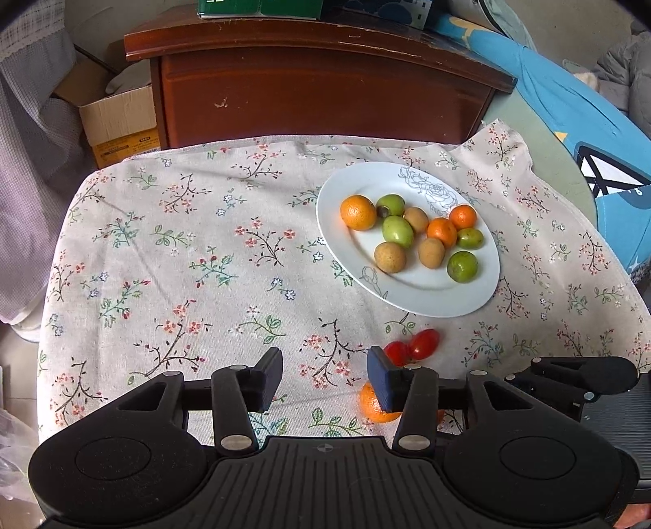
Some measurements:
sensor-to-point at x=101, y=383 distance (inches): 6.7
the point at x=364, y=250 camera depth (inches): 10.8
closest to lens, the point at x=476, y=275 or the point at x=114, y=316: point at x=114, y=316
the point at x=226, y=245–the point at x=247, y=296 distance (inches): 2.2
the point at x=226, y=245 distance from lens (inches): 10.1
point-to-point distance the point at x=309, y=267–the point at x=101, y=383 (inches): 7.7
the point at x=247, y=296 camera depth (inches): 9.2
